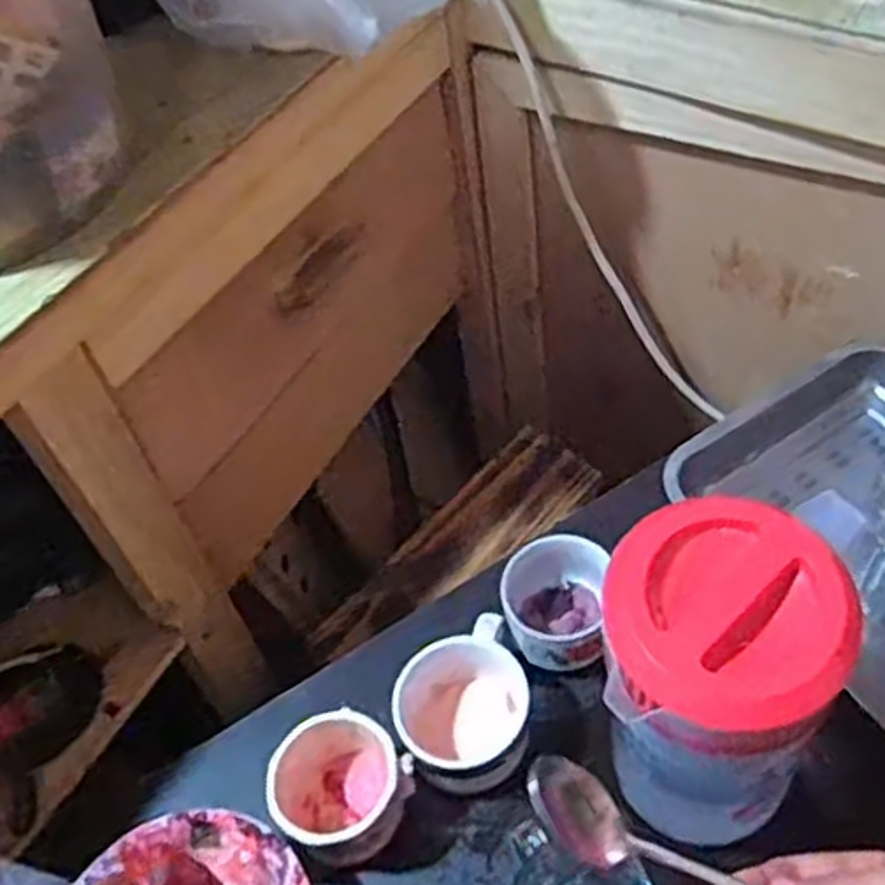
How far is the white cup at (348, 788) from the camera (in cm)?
62.3
